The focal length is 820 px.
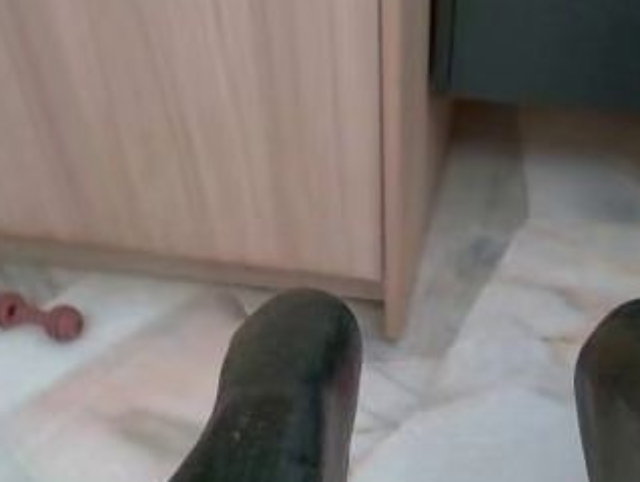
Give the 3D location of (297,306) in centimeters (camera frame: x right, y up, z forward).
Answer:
(-0.3, -0.8, 10.2)

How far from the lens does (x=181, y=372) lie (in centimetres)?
91.5

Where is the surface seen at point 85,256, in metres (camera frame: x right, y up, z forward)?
(-0.275, -0.020, 1.002)

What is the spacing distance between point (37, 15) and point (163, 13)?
0.403 feet

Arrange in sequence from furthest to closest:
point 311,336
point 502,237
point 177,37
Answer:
point 502,237
point 177,37
point 311,336

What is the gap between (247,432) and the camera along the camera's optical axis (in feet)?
0.228

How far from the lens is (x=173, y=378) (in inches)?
35.75

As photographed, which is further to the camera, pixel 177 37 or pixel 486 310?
pixel 486 310

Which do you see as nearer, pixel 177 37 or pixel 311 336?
pixel 311 336

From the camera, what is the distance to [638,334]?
0.291 feet

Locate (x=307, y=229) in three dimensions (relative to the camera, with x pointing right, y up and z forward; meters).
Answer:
(-0.011, 0.010, 0.858)

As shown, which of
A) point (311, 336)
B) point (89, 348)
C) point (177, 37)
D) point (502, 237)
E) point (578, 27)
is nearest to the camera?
point (311, 336)

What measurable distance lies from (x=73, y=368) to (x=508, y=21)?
23.62 inches

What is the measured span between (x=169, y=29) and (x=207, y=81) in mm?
55

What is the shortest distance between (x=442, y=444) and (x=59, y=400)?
16.25 inches

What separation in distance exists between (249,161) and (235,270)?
6.61 inches

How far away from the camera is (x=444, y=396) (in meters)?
0.865

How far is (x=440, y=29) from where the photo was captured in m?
0.862

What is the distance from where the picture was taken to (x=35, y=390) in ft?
2.982

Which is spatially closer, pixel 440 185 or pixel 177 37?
pixel 177 37

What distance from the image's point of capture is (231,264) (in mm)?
922

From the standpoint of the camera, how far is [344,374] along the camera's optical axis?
0.093 metres

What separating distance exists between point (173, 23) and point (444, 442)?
47.4 centimetres
